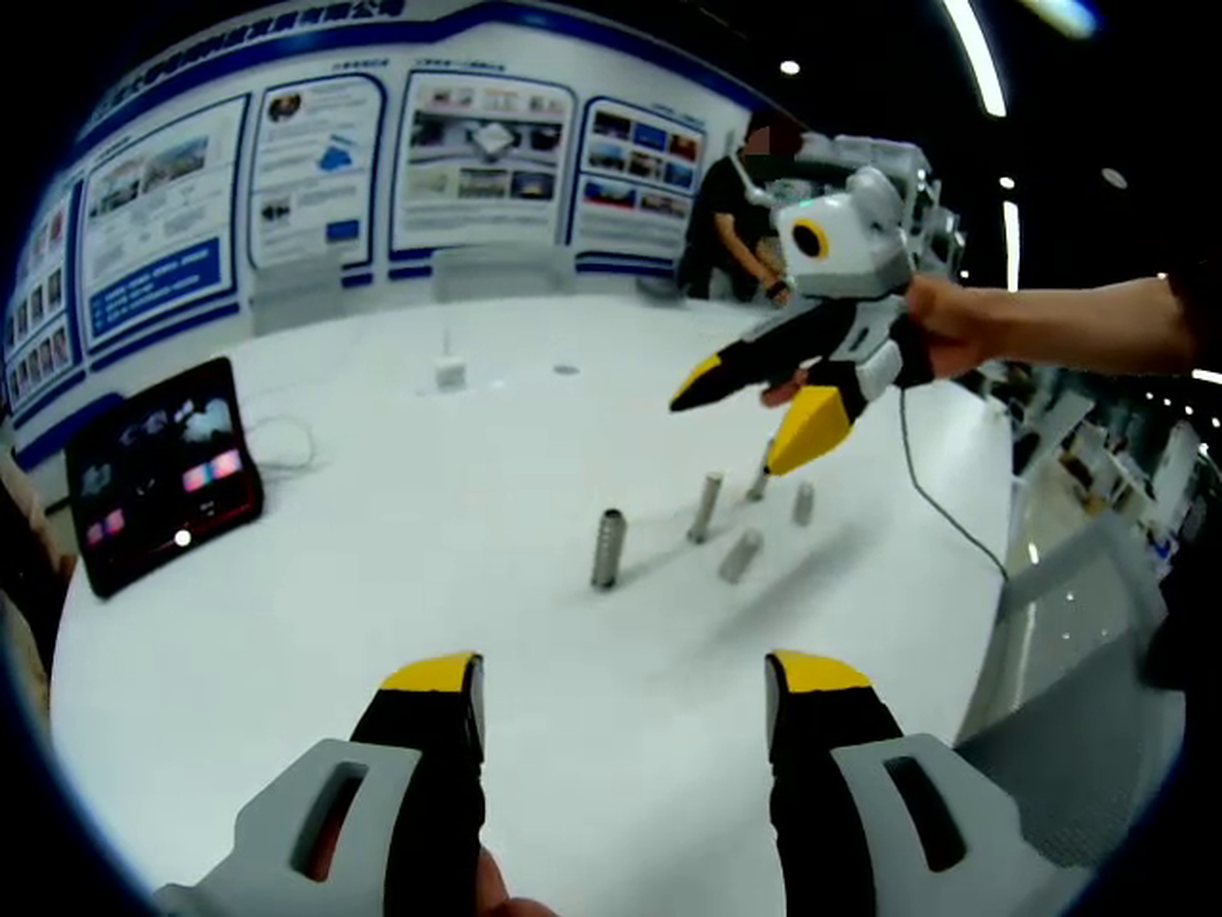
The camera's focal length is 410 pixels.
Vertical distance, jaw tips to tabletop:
8.7 centimeters
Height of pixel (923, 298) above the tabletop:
21.1 centimeters
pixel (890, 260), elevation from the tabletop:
22.4 centimeters
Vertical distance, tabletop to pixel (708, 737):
0.0 centimeters
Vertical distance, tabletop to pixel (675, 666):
0.0 centimeters
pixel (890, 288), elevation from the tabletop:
20.7 centimeters
